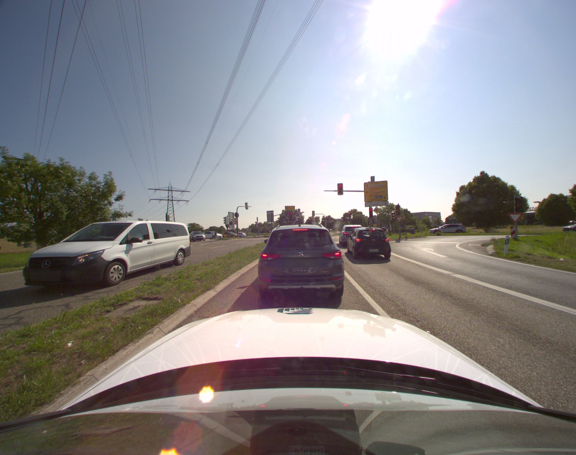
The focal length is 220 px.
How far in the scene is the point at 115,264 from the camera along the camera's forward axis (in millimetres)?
5939

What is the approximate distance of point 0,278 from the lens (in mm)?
7120

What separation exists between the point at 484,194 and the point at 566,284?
39.5 meters

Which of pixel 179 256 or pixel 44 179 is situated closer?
pixel 179 256

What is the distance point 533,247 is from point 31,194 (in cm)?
2840

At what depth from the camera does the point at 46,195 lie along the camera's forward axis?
10.5m

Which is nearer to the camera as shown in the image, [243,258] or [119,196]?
[243,258]

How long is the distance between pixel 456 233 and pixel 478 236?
641 cm

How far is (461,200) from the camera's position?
128 feet

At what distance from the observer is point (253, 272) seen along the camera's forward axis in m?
7.44

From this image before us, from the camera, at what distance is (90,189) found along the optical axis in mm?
12658

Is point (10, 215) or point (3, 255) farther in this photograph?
point (3, 255)

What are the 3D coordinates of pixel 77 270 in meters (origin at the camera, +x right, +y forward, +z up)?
(-5.63, 5.67, -1.16)

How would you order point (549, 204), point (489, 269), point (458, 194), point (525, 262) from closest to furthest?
point (489, 269) < point (525, 262) < point (458, 194) < point (549, 204)

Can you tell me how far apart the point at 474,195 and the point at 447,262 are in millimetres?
37793

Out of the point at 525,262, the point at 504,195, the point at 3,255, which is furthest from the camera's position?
the point at 504,195

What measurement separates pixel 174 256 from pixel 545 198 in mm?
107045

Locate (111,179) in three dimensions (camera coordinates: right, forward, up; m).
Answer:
(-11.75, 13.99, 2.97)

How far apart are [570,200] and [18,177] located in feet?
204

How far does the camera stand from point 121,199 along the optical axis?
13.8 meters

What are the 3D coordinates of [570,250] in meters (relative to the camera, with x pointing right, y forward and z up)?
(13.14, 10.18, -1.14)

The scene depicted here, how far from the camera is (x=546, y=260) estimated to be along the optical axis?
888 centimetres

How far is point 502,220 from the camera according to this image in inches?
1374
